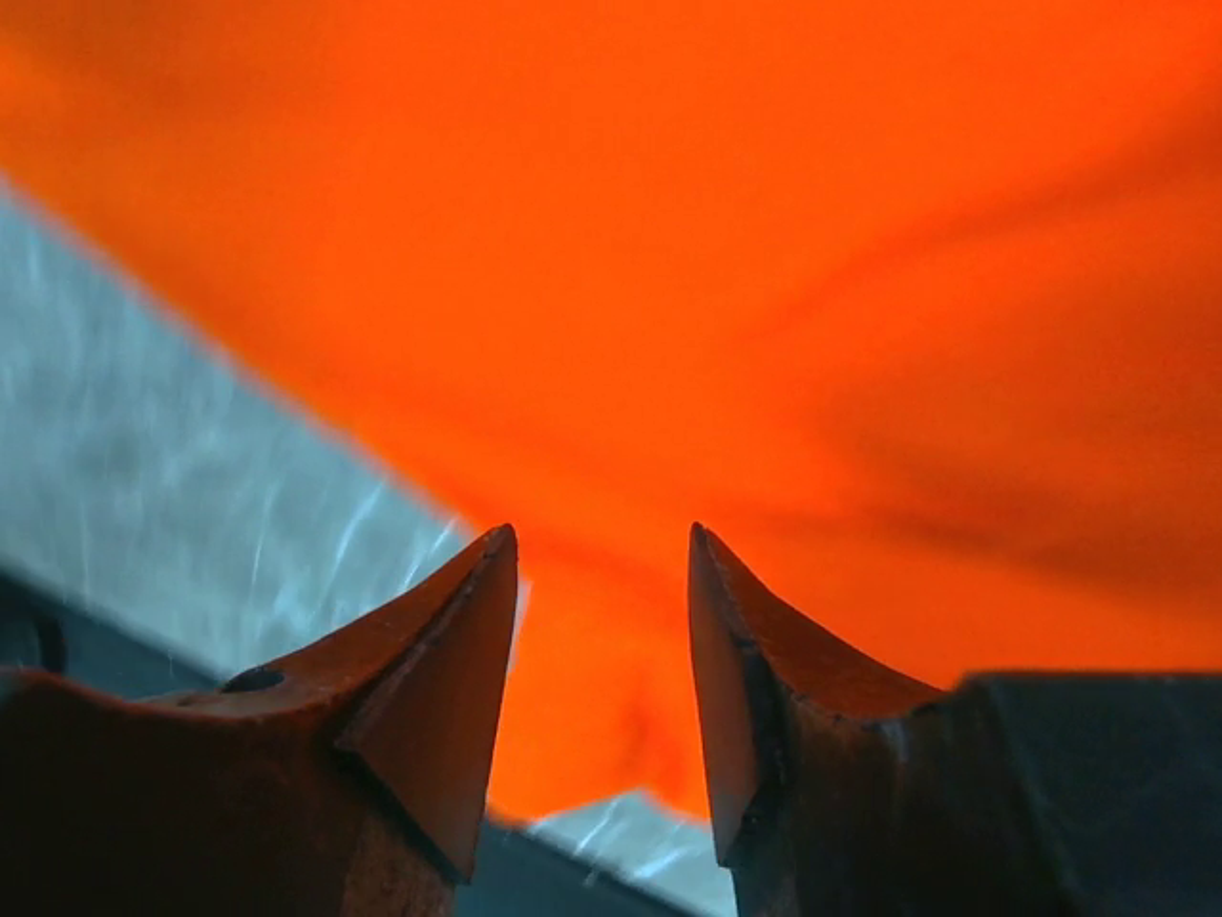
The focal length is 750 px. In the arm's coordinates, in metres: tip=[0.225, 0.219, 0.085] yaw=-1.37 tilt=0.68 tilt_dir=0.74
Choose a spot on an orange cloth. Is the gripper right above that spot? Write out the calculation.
Orange cloth: at (842, 281)
Going straight down, the gripper lands at: (708, 448)
Offset right in the image ≈ 0.033 m
Offset up in the image ≈ 0.047 m
Image right, in the arm's axes = (cos(yaw), sin(yaw)) = (cos(-1.37), sin(-1.37)) = (0.199, -0.980)
Image up, in the arm's axes = (-sin(yaw), cos(yaw)) = (0.980, 0.199)
Move = offset right × image right + offset up × image up = 0.033 × (0.199, -0.980) + 0.047 × (0.980, 0.199) = (0.053, -0.023) m
Target = tip + move = (0.225, 0.219) + (0.053, -0.023) = (0.278, 0.196) m
Distance to move = √(0.053² + (-0.023)²) = 0.058 m
Lined up (within 0.02 m)? 0.058 ≥ 0.02, so no
